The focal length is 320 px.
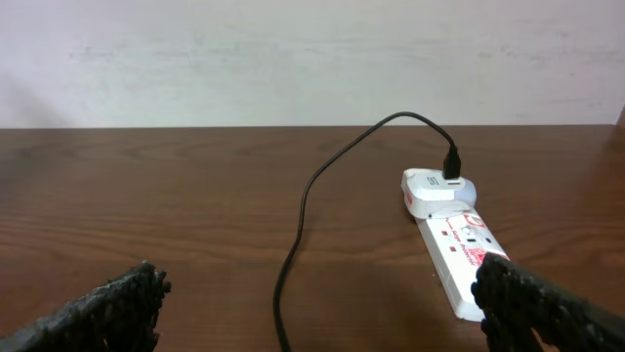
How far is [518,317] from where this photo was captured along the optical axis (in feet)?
0.253

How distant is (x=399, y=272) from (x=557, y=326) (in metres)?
0.250

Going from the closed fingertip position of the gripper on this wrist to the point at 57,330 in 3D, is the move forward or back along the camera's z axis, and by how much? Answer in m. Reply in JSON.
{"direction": "back", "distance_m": 0.033}

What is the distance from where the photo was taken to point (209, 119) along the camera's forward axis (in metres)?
0.612

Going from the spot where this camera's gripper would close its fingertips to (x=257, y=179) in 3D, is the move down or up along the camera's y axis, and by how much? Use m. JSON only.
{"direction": "up", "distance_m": 0.028}

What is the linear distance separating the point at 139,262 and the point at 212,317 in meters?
0.111

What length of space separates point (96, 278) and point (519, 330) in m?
0.353

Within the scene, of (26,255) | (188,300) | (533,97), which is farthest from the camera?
(533,97)

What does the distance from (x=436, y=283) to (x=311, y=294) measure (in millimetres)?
116

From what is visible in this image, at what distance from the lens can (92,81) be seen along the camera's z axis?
58.1 cm

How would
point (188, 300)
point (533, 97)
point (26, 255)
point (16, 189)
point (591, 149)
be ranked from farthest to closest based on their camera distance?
point (533, 97), point (591, 149), point (16, 189), point (26, 255), point (188, 300)

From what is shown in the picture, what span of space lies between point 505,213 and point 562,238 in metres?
0.058

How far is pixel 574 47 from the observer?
1.745ft

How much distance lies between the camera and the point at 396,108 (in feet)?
1.966

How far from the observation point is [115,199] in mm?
420

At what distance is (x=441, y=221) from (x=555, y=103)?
0.447 metres

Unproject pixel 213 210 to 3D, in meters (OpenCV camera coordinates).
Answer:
(-0.120, 0.045, 0.395)

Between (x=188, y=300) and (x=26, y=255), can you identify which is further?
(x=26, y=255)

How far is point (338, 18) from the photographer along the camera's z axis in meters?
0.521

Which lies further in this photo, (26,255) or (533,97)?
(533,97)

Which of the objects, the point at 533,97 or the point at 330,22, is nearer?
the point at 330,22

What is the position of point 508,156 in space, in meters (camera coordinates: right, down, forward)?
(0.308, -0.027, 0.488)

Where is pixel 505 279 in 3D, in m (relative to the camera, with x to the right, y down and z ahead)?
(0.050, 0.027, 0.081)

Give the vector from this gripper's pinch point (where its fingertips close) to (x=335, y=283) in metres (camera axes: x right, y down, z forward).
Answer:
(0.024, 0.067, 0.202)

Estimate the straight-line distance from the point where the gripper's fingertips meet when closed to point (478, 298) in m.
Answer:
0.051

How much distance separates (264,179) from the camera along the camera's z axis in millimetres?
453

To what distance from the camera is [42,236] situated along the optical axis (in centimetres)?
36.4
